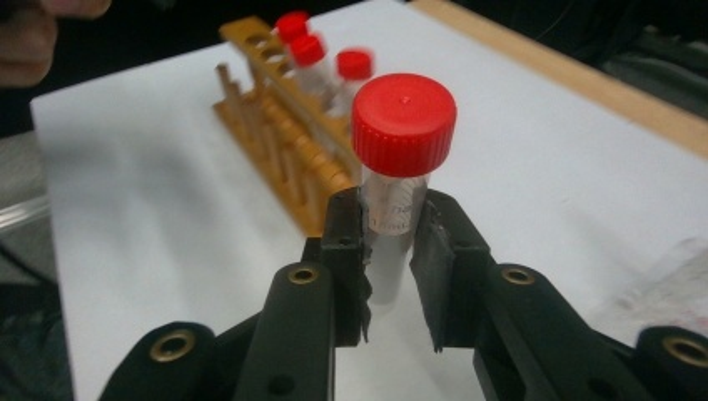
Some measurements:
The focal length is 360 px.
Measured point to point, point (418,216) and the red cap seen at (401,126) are 3.1cm apart.
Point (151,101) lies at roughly 40.4cm from the camera.
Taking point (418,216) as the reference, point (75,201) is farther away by 22.2cm.
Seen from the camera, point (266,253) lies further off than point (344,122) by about 3.9cm.
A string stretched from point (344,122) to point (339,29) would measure 33.3cm.
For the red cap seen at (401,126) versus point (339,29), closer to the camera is the red cap seen at (401,126).
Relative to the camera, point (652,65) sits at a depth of 154.9cm.
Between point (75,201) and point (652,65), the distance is 204.7cm.
